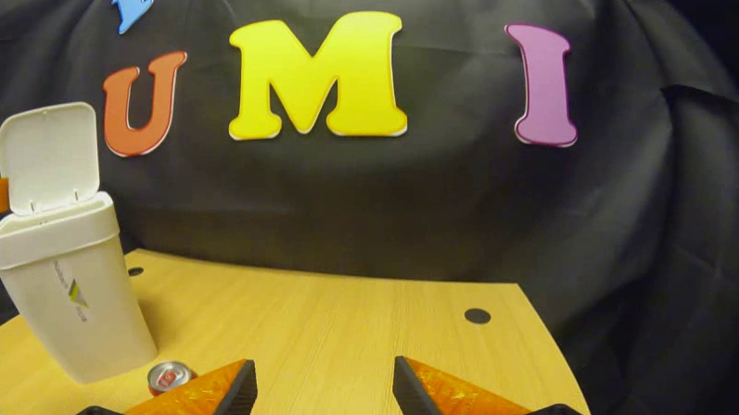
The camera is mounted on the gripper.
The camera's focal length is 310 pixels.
> Estimate, in the real 3D scene, the distance from the point at column 476, row 354 to the point at column 186, row 364. Report lengths in mm.
485
> Estimate, in the real 3D scene, the distance from the point at column 71, row 234 to the point at column 549, row 233. Report lengths in mm.
845
> Estimate, in the real 3D scene, the distance from the point at column 109, row 60 to the point at column 419, row 37. Report lengths in mm.
813
> Depth to the point at column 71, row 234, please. Report lengths in mm.
210
> Estimate the distance from the camera to the point at column 476, row 354. Report lengths in mm.
429
> Depth estimate for the point at column 419, row 37, please. Report lengths in mm.
484
> From where the camera stands, is the point at column 109, row 60 or the point at column 186, row 364 closer?
point at column 186, row 364
> Judge whether the point at column 372, row 276 lies more than 2000 millimeters away from the camera.
Nope
